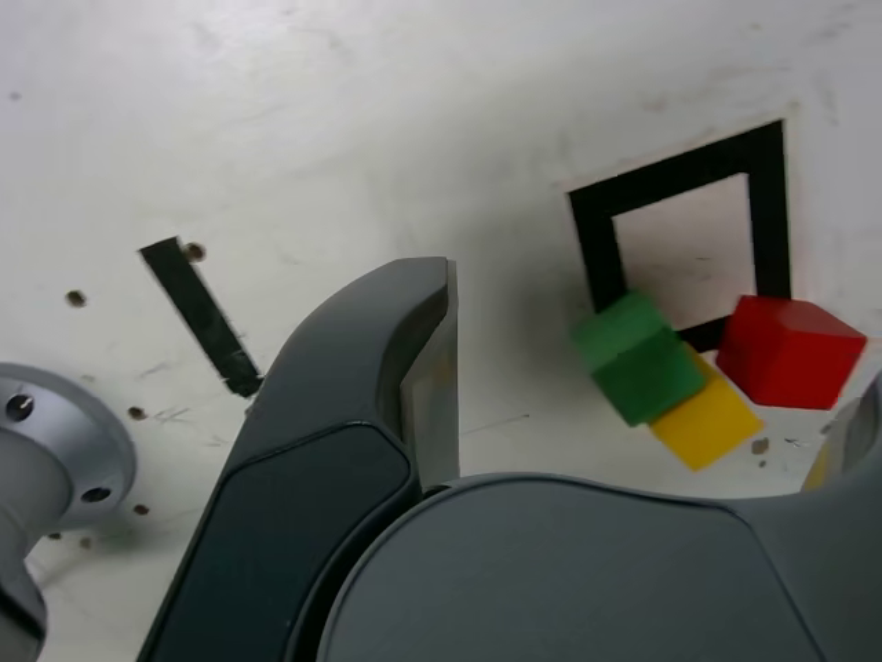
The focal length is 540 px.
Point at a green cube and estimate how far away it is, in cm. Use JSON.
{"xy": [641, 366], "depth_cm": 23.9}
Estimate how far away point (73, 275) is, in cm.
24.9
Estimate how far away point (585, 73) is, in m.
0.22
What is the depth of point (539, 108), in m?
0.23
